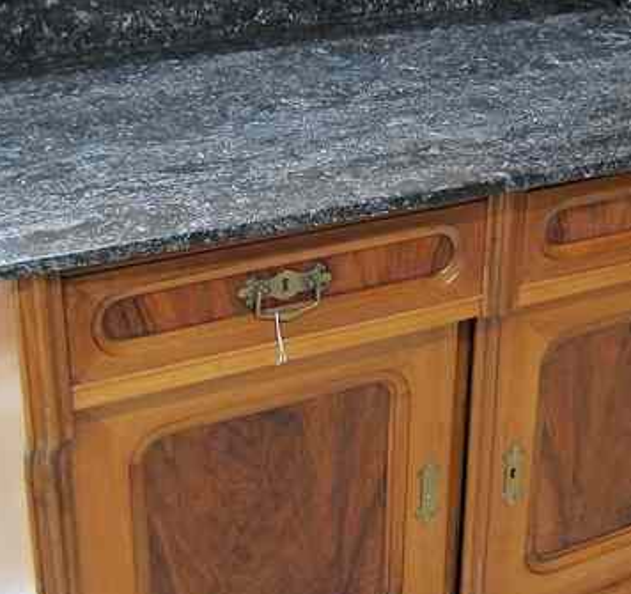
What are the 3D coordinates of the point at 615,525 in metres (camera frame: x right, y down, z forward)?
(0.41, 0.31, 1.86)

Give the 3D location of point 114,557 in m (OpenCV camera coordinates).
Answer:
(-0.22, 0.29, 1.50)

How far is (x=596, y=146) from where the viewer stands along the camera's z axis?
1531 mm

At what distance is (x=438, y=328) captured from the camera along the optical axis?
1.57 metres

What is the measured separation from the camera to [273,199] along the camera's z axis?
139 cm

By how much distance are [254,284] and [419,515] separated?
1.42 ft

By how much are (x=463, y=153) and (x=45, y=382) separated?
518 millimetres

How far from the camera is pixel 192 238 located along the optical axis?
1.31m

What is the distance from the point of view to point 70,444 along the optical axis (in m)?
1.41

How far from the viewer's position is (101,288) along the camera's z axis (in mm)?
1322

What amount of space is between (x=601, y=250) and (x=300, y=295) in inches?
15.2

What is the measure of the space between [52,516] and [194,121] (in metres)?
0.49

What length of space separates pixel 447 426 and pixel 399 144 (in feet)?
1.14

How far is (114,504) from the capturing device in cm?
148

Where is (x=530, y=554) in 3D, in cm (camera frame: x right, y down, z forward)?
(28, 34, 180)

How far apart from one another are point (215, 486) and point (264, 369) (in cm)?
15

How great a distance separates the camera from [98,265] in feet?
4.24

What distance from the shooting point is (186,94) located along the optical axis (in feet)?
5.63

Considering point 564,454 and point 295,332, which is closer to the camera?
point 295,332

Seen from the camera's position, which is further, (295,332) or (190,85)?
(190,85)

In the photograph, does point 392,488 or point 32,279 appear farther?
point 392,488
